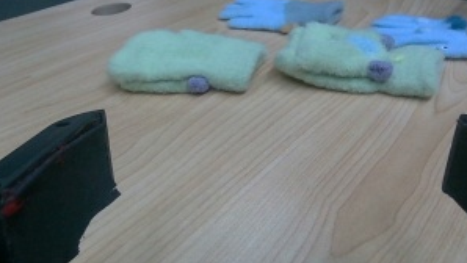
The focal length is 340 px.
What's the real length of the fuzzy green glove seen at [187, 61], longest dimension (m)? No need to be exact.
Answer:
It's 0.11 m long.
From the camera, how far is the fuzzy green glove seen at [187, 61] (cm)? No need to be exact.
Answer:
It's roughly 25 cm from the lens.
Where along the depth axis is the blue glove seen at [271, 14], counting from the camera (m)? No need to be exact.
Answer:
0.35 m or so.
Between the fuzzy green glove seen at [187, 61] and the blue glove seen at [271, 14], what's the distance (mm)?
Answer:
Roughly 135 mm in a straight line.
